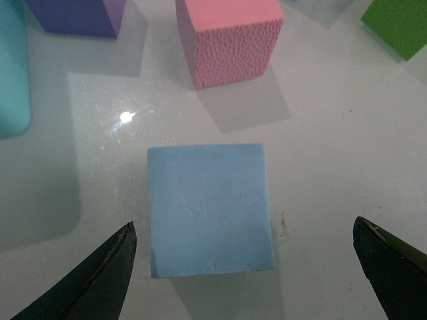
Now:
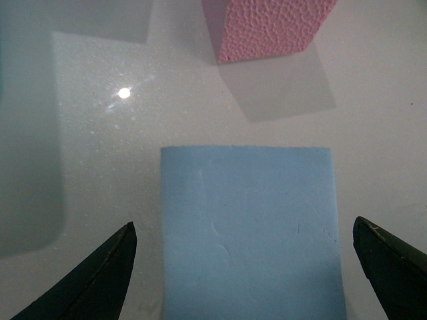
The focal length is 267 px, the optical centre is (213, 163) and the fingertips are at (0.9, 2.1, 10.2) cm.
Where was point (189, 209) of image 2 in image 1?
[166, 186]
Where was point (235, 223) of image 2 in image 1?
[197, 194]
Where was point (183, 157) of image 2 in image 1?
[162, 153]
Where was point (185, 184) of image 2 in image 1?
[163, 171]
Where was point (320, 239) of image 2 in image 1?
[255, 202]
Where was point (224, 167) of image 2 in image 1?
[189, 159]
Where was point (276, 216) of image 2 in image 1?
[225, 189]
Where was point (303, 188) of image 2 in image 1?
[243, 170]
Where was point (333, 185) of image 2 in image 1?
[265, 167]
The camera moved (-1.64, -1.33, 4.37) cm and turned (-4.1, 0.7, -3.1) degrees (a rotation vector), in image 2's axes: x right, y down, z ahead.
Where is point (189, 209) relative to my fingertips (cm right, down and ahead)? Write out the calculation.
Same point in image 1: (166, 186)
Lens distortion: small
With the camera's turn undone = (166, 186) rotated by (4.1, -0.7, 3.1) degrees = (162, 164)
Shift in y = 164 - 209 = -45 px
Pixels from centre = 164 - 163 = 1 px
Depth = (focal length * move down - pixels from centre * move ahead) / shift = (267 * (-1.33) - 1 * 4.37) / (-45) = (-355.11 - 4.37) / (-45) = -359.48 / (-45) = 8.0 cm
Right of the camera = (x - centre x) * depth / focal length = (189 - 213) * 8.0 / 267 = -0.7 cm
Down from the camera = (y - centre y) * depth / focal length = (209 - 163) * 8.0 / 267 = 1.4 cm
Offset = (right, down, depth) - fingertips = (-0.7, 1.4, 8.0) - (0.9, 2.1, 10.2) = (-1.6, -0.7, -2.2) cm
Between the fingers? maybe
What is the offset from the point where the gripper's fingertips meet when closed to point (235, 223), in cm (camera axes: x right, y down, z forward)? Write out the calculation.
Same point in image 1: (197, 194)
Lens distortion: small
With the camera's turn undone = (197, 194) rotated by (4.1, -0.7, 3.1) degrees = (193, 174)
Shift in y = 174 - 223 = -49 px
Pixels from centre = 174 - 163 = 11 px
Depth = (focal length * move down - pixels from centre * move ahead) / shift = (267 * (-1.33) - 11 * 4.37) / (-49) = (-355.11 - 48.07) / (-49) = -403.18 / (-49) = 8.2 cm
Right of the camera = (x - centre x) * depth / focal length = (235 - 213) * 8.2 / 267 = 0.7 cm
Down from the camera = (y - centre y) * depth / focal length = (223 - 163) * 8.2 / 267 = 1.8 cm
Offset = (right, down, depth) - fingertips = (0.7, 1.8, 8.2) - (0.9, 2.1, 10.2) = (-0.2, -0.3, -2.0) cm
Between the fingers? maybe
